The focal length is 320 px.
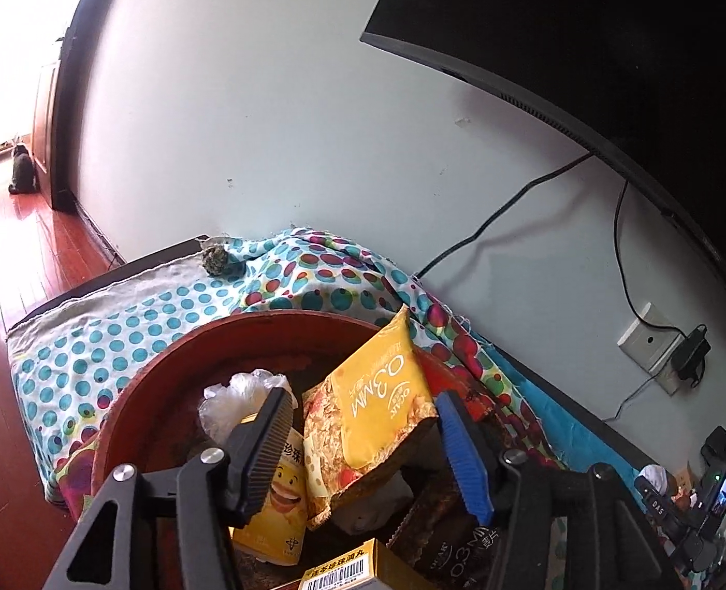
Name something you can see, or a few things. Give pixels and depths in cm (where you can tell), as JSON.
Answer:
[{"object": "socket", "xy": [649, 343]}, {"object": "white wall", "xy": [245, 121], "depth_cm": 50.3}, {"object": "dotted cloth", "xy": [126, 333], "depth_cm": 37.0}, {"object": "dark screen", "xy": [627, 43]}, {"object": "wooden floor", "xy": [1, 282]}, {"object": "red basin", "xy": [172, 359], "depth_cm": 19.5}]

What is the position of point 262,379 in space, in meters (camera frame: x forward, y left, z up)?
(0.212, 0.071, -0.060)

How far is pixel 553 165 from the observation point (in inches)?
12.91

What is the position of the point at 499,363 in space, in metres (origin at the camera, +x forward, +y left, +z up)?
(0.378, -0.176, -0.088)

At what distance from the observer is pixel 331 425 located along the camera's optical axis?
6.51 inches

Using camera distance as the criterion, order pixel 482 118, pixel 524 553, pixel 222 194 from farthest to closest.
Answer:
pixel 222 194
pixel 482 118
pixel 524 553

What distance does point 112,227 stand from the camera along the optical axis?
91.3 centimetres

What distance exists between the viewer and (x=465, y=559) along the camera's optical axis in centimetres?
14.0

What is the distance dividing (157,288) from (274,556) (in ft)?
1.58

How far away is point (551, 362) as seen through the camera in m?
0.42

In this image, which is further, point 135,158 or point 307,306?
point 135,158

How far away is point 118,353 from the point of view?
34.1 centimetres

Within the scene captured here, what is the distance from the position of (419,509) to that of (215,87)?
734 millimetres

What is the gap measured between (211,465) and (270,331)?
0.21 metres

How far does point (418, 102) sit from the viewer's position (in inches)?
14.76

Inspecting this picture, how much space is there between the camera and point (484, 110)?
34.2 cm

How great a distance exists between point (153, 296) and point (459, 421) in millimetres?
524

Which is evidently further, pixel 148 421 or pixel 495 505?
pixel 148 421
